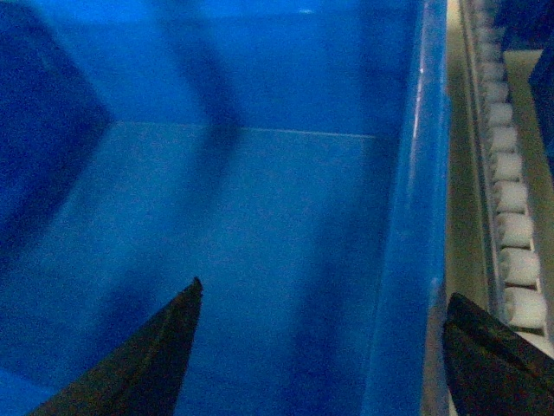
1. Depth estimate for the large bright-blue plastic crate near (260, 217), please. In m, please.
Looks like 0.312 m.
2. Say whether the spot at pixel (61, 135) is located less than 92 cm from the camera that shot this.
yep
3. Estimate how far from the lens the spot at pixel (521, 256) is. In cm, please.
29.5 cm from the camera.
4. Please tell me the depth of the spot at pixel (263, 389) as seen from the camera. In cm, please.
24.9 cm, roughly.
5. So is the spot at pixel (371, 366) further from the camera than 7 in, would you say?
nope
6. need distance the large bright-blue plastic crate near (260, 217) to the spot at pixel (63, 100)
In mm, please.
Estimated: 280 mm.
